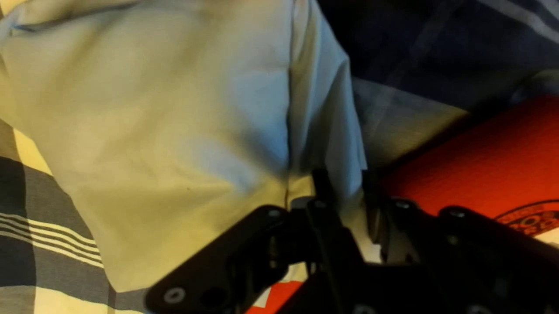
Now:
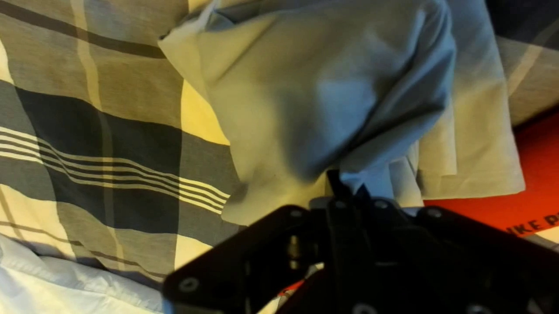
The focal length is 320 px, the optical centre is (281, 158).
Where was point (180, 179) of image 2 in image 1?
[29, 221]
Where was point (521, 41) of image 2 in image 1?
[373, 81]
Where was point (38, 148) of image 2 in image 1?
out of view
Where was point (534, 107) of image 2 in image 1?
[397, 150]
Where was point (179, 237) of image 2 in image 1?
[38, 290]
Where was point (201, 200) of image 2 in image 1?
[60, 246]
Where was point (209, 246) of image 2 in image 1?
[77, 299]
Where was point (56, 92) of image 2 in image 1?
out of view
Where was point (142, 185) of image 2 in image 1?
out of view
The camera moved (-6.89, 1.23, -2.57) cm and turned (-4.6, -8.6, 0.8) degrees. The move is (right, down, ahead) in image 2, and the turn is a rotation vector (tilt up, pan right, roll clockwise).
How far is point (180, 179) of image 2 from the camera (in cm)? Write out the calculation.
In image 1: (29, 221)
Lens distortion: small
Corrected for the turn = (29, 221) rotated by (4.6, 8.6, -0.8) degrees = (102, 193)
Parallax in x = 102 - 180 = -78 px
Pixels from centre = 102 - 281 = -179 px
Depth = (focal length * move right - pixels from centre * move ahead) / parallax = (320 * (-6.89) - (-179) * (-2.57)) / (-78) = (-2204.8 - 460.03) / (-78) = -2664.83 / (-78) = 34.2 cm
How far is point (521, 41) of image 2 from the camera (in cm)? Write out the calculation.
In image 1: (373, 81)
Lens distortion: small
Corrected for the turn = (373, 81) rotated by (4.6, 8.6, -0.8) degrees = (429, 46)
Parallax in x = 429 - 521 = -92 px
Pixels from centre = 429 - 281 = 148 px
Depth = (focal length * move right - pixels from centre * move ahead) / parallax = (320 * (-6.89) - 148 * (-2.57)) / (-92) = (-2204.8 - (-380.36)) / (-92) = -1824.44 / (-92) = 19.8 cm
